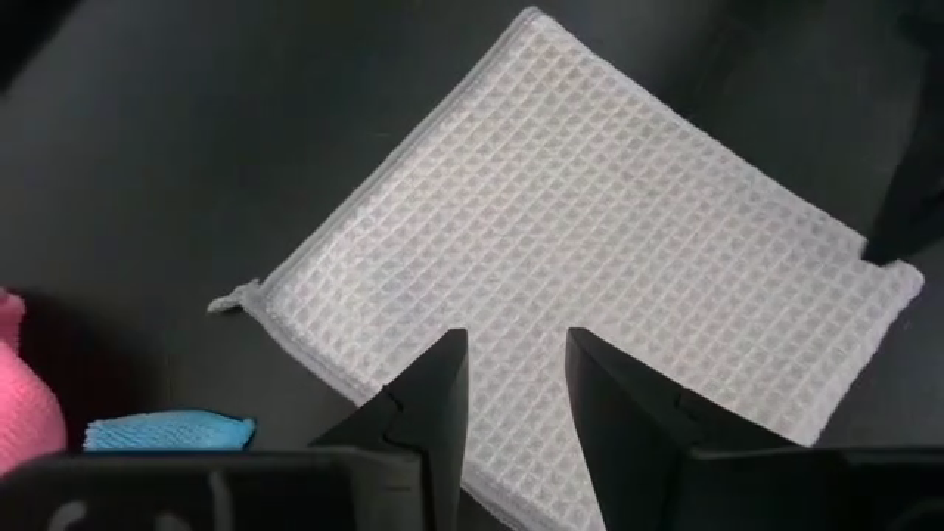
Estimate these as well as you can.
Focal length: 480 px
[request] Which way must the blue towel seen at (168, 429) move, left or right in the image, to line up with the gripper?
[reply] right
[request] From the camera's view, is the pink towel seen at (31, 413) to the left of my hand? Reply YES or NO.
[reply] YES
